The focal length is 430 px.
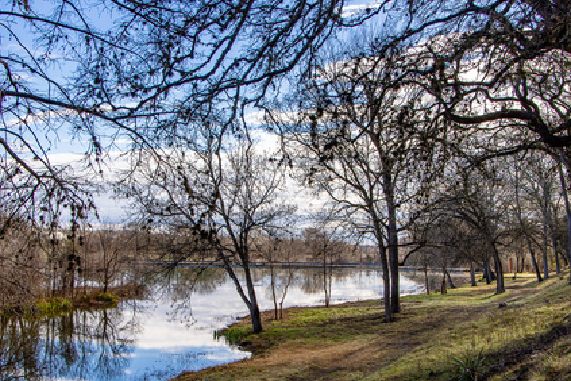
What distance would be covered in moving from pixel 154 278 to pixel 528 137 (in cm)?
1501

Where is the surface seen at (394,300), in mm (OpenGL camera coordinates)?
(5100, -5176, -20122)

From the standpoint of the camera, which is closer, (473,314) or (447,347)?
(447,347)

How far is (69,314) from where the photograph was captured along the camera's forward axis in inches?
1089

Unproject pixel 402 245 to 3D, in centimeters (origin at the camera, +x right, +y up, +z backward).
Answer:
(464, -220, -1724)

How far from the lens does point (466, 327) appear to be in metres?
12.6

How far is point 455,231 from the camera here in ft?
81.8

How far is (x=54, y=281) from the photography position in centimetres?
2476

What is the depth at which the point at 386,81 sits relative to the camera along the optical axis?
214 inches

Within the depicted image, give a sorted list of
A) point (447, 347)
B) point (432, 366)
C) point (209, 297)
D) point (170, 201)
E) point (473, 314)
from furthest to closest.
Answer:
1. point (209, 297)
2. point (473, 314)
3. point (447, 347)
4. point (432, 366)
5. point (170, 201)

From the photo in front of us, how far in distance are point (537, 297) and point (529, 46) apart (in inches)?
685

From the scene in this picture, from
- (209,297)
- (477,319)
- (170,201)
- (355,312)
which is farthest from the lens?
(209,297)

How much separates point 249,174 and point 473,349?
6.33 m

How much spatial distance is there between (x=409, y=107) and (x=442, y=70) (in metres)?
0.69

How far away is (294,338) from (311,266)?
163ft

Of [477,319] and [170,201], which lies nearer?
[170,201]

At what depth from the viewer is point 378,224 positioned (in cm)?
1988

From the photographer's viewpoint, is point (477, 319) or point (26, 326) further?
point (26, 326)

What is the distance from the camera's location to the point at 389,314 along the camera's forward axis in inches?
748

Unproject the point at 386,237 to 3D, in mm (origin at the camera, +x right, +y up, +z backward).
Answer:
(4870, -2291, -21009)

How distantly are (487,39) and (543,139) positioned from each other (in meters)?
3.53

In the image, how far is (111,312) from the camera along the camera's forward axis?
29000mm

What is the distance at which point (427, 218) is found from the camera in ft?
68.9
